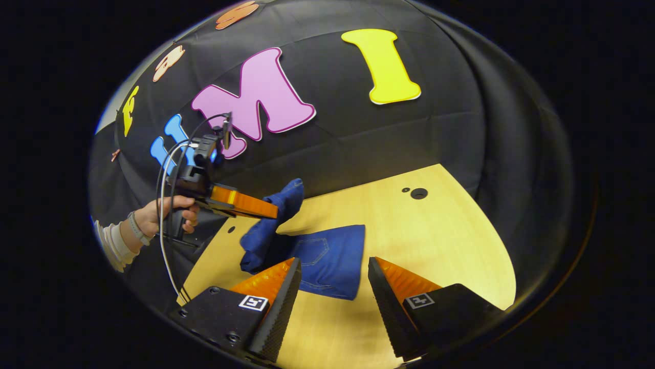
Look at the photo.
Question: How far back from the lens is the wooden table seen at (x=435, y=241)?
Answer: 288mm

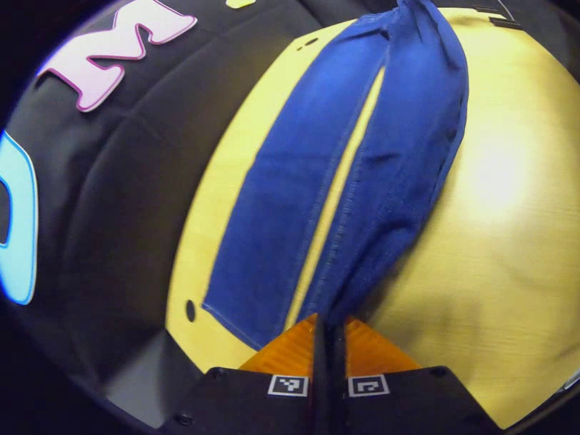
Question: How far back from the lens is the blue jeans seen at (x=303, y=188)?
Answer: 208mm

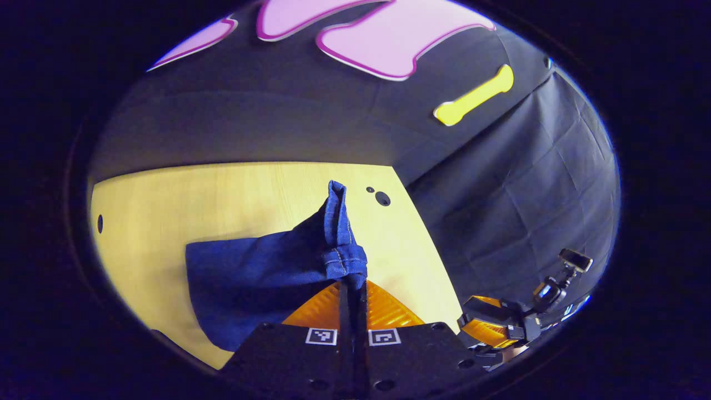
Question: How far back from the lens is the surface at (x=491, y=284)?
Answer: 605mm

